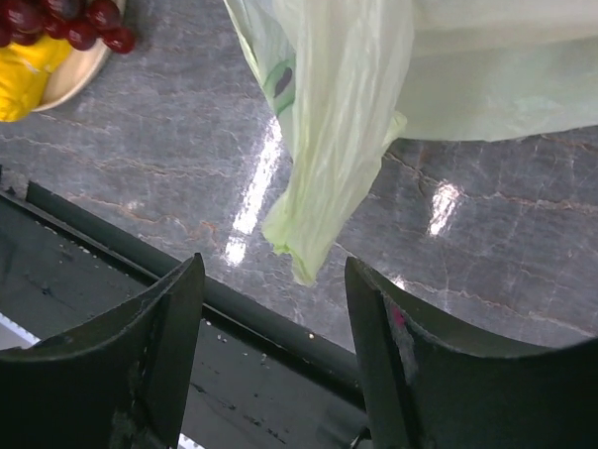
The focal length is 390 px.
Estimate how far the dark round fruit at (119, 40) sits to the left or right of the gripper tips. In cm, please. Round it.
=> left: 11
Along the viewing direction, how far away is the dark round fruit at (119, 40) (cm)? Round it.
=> 28
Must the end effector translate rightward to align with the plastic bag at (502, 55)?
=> yes
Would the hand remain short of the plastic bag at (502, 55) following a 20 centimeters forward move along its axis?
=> no
